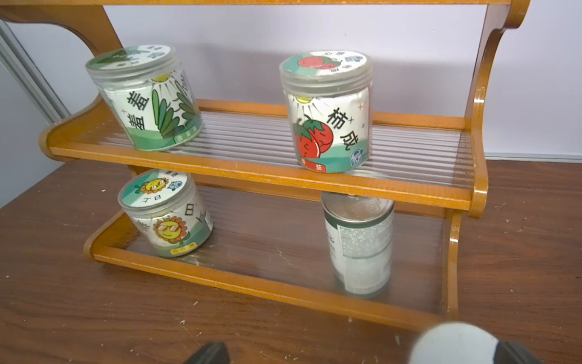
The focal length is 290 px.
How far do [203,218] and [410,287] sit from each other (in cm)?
30.4

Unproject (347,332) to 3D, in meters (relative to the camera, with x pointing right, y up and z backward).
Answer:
(0.067, -0.164, -0.318)

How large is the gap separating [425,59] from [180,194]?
42.2 cm

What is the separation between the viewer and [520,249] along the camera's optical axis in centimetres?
34.8

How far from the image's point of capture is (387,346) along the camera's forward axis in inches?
11.68

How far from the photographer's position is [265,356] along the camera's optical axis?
1.051 ft

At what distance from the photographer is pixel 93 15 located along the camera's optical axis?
0.406 metres

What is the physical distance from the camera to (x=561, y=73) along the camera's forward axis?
397 millimetres

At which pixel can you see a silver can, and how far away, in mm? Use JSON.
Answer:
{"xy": [358, 245], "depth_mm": 275}

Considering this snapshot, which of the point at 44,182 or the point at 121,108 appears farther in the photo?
the point at 44,182

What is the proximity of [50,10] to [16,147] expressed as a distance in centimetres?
48.1

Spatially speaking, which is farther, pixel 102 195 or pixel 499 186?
pixel 102 195

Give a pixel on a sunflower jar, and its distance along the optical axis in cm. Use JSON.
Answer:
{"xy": [165, 214], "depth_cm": 39.7}

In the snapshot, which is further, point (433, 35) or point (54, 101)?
point (54, 101)

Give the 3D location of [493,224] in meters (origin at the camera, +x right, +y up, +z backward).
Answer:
(0.314, -0.061, -0.388)

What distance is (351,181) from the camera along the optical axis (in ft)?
0.873

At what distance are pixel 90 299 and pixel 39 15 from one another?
1.024ft

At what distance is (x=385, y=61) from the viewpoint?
1.579 ft

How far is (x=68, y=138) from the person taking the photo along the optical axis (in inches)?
16.39
